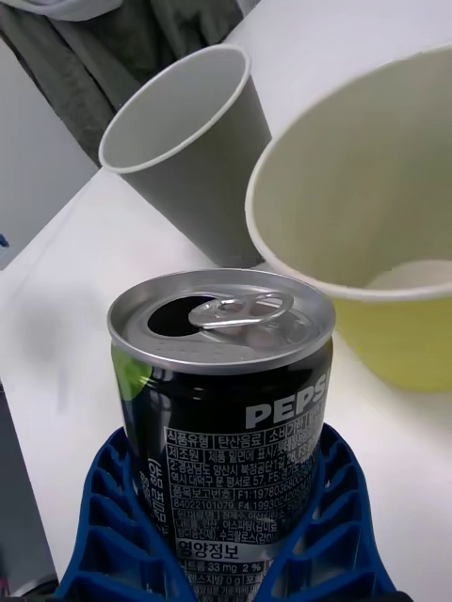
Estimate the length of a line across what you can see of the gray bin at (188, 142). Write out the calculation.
Real size ≈ 16.2 cm
Edges: (164, 215), (260, 105)
Apparent size = √((260 − 164)² + (215 − 105)²) = 146 px
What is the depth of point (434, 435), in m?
0.336
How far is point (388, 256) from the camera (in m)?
0.401
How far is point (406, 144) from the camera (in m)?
0.305
